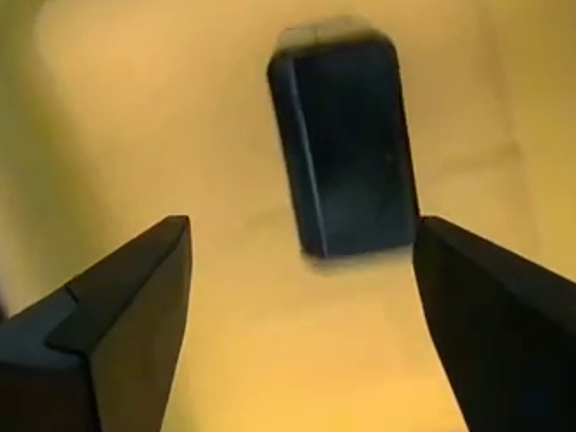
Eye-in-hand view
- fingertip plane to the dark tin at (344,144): 3.2 centimetres
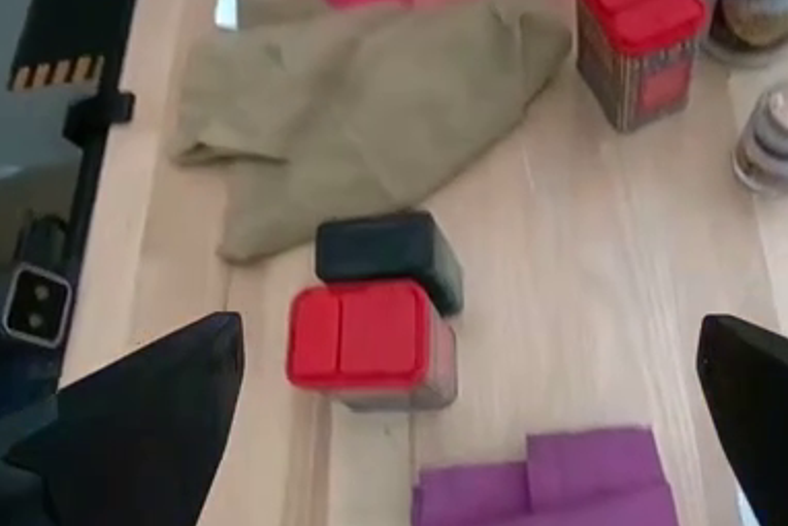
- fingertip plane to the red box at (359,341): 16.3 centimetres
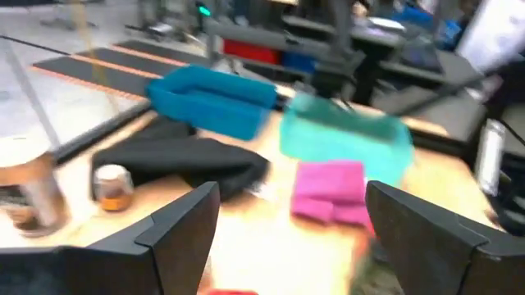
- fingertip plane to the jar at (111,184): 21.0 centimetres
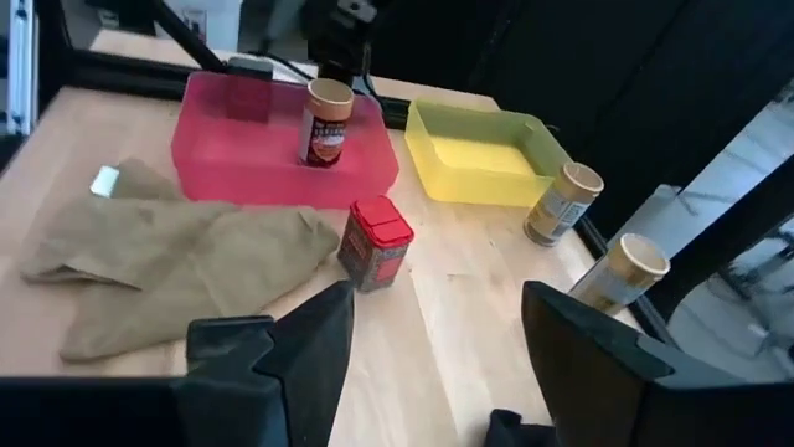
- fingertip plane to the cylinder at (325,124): 41.0 centimetres
